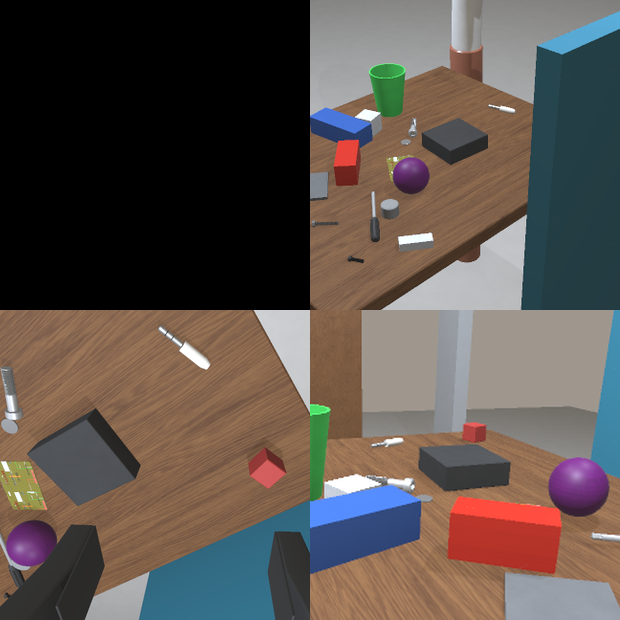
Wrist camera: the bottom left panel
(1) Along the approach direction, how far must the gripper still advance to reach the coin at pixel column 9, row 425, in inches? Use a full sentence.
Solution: In the gripper's forward direction, the gap from the tips to the coin at pixel column 9, row 425 measures 10.6 inches.
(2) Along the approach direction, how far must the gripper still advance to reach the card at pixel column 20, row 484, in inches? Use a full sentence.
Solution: In the gripper's forward direction, the gap from the tips to the card at pixel column 20, row 484 measures 10.7 inches.
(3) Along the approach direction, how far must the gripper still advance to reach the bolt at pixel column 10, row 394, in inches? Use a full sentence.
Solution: In the gripper's forward direction, the gap from the tips to the bolt at pixel column 10, row 394 measures 10.1 inches.
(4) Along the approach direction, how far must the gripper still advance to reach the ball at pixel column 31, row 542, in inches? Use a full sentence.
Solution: In the gripper's forward direction, the gap from the tips to the ball at pixel column 31, row 542 measures 8.7 inches.
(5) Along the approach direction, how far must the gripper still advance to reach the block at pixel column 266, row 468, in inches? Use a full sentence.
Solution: In the gripper's forward direction, the gap from the tips to the block at pixel column 266, row 468 measures 9.4 inches.
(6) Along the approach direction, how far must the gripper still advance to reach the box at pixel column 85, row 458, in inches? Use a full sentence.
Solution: In the gripper's forward direction, the gap from the tips to the box at pixel column 85, row 458 measures 9.3 inches.
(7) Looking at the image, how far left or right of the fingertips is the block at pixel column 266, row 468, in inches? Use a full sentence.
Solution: In the left-right direction, the block at pixel column 266, row 468 is displaced from the claw by 3.0 inches to the right.
